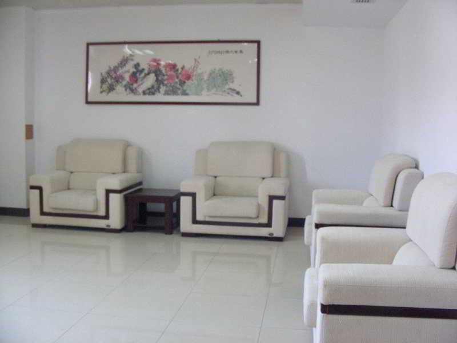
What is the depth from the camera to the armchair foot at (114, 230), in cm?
595.9
